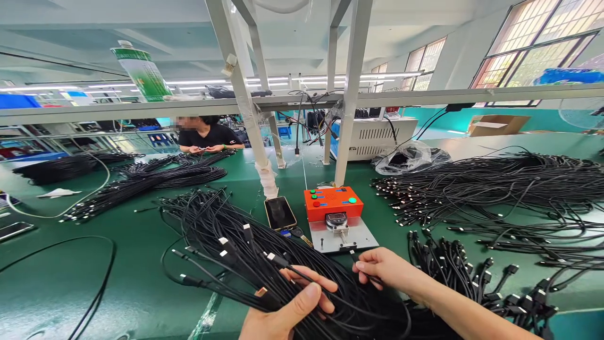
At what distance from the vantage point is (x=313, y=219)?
1.380ft

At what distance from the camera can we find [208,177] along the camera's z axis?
0.787 m

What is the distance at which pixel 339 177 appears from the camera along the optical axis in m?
0.595

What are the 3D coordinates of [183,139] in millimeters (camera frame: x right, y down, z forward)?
(-1139, -369, 1352)

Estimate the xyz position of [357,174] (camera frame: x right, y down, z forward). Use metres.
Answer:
(0.249, 0.029, 0.764)

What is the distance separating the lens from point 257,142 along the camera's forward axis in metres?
0.457

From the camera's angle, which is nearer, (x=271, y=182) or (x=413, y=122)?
(x=271, y=182)

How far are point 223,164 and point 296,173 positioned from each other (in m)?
0.524

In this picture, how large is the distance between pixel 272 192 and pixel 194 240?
284mm

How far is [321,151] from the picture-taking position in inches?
45.39

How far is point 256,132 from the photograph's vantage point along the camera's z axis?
43.8cm

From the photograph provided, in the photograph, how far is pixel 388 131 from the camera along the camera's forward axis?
0.783 m

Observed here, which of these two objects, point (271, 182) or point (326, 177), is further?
point (326, 177)

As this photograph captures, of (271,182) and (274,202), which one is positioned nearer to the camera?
(271,182)

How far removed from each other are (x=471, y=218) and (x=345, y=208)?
0.411m

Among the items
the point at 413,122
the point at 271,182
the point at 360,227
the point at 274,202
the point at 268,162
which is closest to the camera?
the point at 360,227

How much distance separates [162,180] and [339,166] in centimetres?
90.7

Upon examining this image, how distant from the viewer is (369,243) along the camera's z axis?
0.359 metres

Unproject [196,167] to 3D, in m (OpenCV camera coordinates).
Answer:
(-0.707, -0.028, 0.937)

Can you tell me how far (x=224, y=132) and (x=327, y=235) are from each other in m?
1.453

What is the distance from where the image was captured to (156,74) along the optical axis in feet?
1.684

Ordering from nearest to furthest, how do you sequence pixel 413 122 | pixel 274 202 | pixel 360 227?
pixel 360 227, pixel 274 202, pixel 413 122

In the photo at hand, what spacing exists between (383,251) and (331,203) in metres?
0.179
